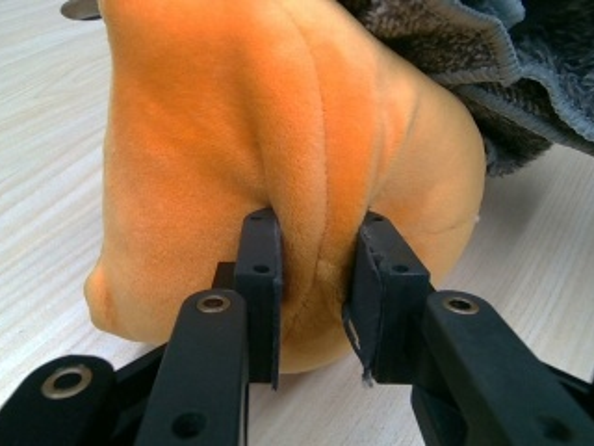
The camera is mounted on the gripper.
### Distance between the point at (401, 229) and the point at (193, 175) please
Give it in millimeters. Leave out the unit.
59

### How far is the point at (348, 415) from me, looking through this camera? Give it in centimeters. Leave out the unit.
14.4

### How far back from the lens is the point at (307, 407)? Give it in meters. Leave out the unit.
0.145

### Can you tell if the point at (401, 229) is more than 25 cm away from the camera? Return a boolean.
false

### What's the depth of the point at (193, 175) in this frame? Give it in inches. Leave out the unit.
3.8

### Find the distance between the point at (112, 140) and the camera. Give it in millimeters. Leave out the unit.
97

